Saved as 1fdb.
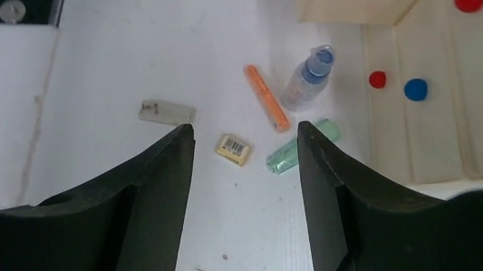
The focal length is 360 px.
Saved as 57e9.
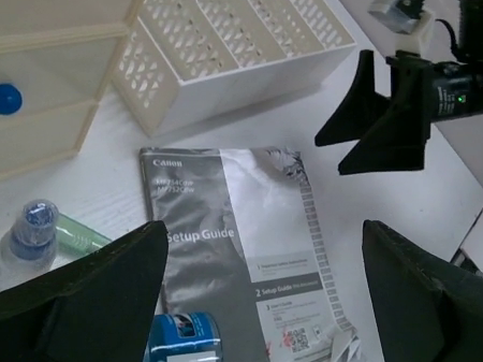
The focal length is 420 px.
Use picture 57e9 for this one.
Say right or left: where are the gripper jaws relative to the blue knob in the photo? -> right
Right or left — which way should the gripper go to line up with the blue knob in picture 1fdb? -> right
